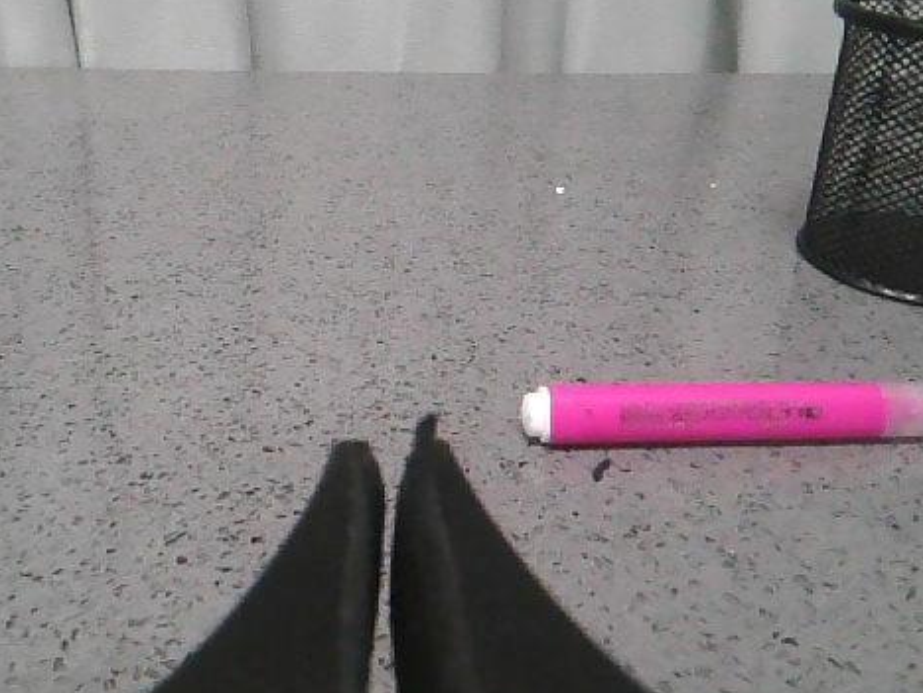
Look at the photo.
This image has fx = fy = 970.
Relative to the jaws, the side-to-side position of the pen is 101 millimetres to the right.
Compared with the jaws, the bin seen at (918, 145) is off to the right.
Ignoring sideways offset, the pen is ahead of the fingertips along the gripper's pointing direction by 130 millimetres.
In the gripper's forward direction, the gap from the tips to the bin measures 218 millimetres.
